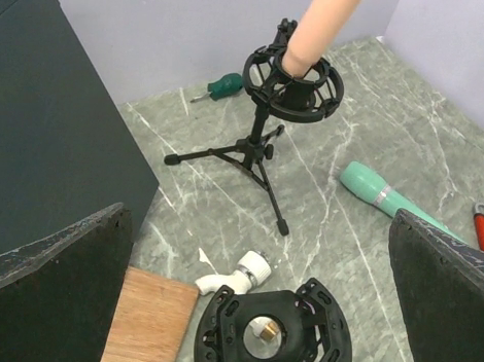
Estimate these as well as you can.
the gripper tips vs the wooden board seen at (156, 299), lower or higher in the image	higher
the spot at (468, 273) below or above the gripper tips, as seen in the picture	below
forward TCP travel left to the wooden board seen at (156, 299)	10.9 centimeters
